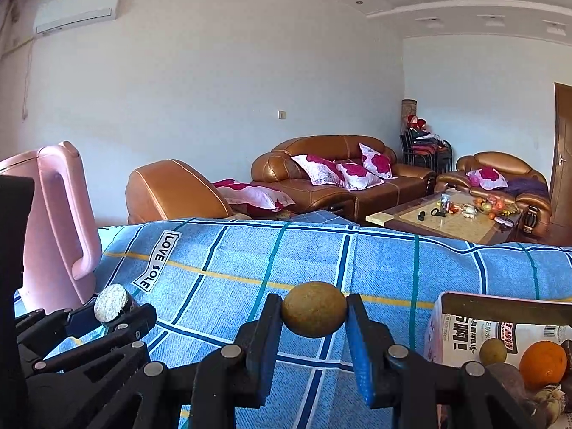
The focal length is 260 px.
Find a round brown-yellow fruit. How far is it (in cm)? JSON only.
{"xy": [313, 308], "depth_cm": 10.6}
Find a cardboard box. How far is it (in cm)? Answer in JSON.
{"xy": [474, 306], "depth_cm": 20.4}
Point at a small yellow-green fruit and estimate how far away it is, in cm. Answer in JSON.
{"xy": [493, 352], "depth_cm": 16.3}
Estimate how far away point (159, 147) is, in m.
1.822
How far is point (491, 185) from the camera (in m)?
2.544
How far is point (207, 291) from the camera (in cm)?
27.2
